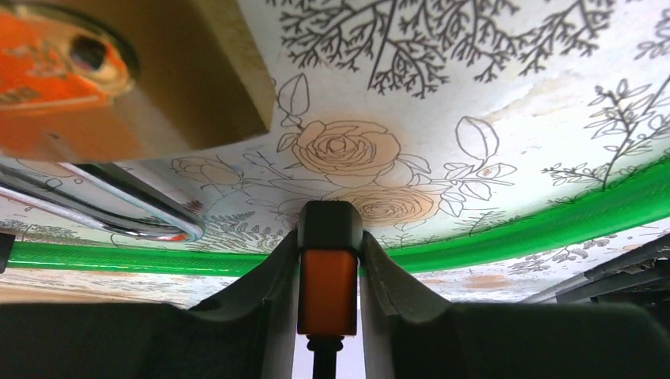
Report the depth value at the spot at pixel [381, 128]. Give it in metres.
0.073 metres

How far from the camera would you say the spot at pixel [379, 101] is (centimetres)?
6.5 centimetres

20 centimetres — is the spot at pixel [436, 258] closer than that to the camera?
yes

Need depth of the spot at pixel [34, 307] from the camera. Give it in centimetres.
3.3 centimetres

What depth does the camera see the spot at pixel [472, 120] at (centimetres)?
7.0 centimetres

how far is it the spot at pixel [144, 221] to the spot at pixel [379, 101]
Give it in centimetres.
11.3 centimetres

